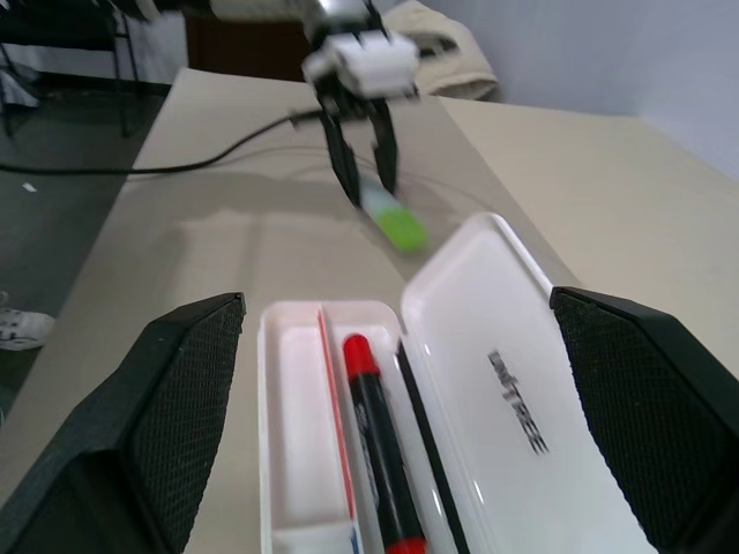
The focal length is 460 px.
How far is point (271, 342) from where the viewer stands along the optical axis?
28.3 centimetres

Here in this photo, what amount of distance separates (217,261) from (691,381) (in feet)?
1.04

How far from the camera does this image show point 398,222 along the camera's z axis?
36.2cm

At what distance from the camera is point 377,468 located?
0.22m

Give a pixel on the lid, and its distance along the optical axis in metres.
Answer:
[520, 426], 0.208 metres

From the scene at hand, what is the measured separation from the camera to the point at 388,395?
0.872 feet

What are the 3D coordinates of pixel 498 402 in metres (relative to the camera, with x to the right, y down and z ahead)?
(0.066, 0.062, 0.222)

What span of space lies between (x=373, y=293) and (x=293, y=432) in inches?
5.10

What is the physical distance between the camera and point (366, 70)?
0.27 meters

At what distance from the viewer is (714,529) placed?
0.06 m

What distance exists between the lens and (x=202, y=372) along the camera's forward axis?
0.08 meters

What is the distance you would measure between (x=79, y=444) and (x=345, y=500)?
0.18 m

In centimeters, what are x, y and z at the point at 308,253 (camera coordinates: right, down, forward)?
(-4.3, -1.8, 36.2)

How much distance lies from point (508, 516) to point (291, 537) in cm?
9.7

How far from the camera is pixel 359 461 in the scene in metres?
0.23

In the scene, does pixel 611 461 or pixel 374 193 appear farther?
pixel 374 193

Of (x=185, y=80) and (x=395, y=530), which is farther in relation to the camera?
(x=185, y=80)

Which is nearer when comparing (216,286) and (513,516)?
(513,516)
